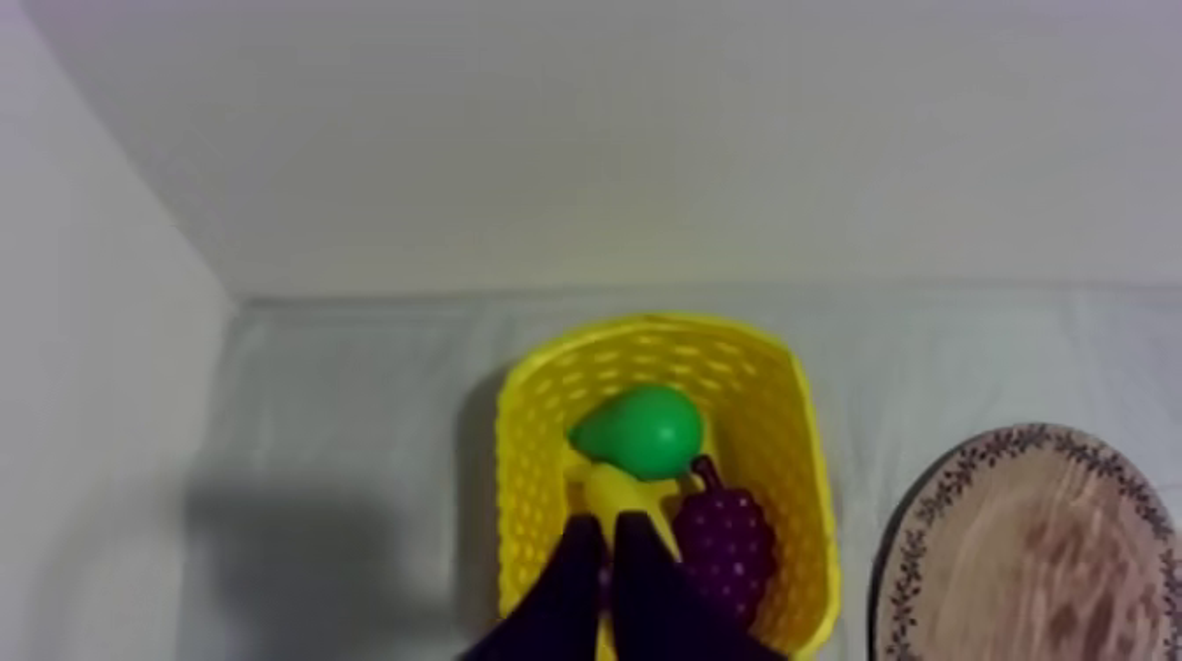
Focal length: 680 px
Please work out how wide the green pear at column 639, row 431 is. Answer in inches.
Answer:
Just about 3.0in.
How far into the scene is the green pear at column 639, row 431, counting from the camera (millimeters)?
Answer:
About 428mm.
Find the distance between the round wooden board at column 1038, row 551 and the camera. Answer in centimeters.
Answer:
Somewhere near 42.1cm.
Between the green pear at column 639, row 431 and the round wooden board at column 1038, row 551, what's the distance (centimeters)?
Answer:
The distance is about 33.1cm.
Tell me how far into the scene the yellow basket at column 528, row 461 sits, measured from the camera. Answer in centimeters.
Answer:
The yellow basket at column 528, row 461 sits about 41.8cm away.
